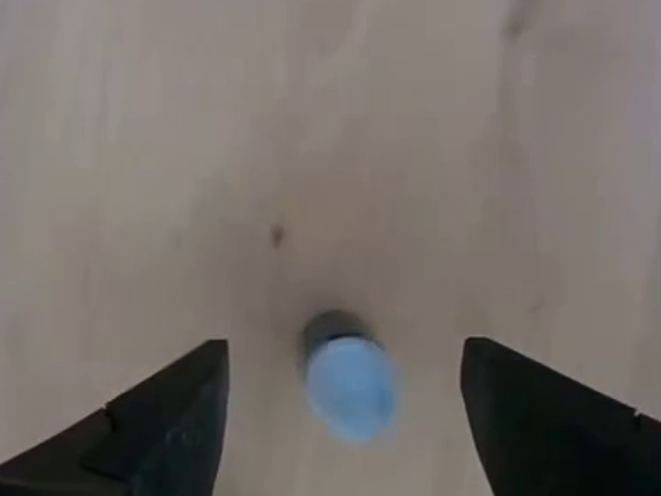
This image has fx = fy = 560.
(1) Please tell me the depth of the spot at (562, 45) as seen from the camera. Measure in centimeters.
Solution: 14.6 centimeters
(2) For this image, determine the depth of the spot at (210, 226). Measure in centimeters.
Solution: 14.0 centimeters
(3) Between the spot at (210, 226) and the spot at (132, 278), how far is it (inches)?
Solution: 0.9 inches
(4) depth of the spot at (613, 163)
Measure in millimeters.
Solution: 152 millimeters
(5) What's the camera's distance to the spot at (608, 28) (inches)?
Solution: 5.8 inches
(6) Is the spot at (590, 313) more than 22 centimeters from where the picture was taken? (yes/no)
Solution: No
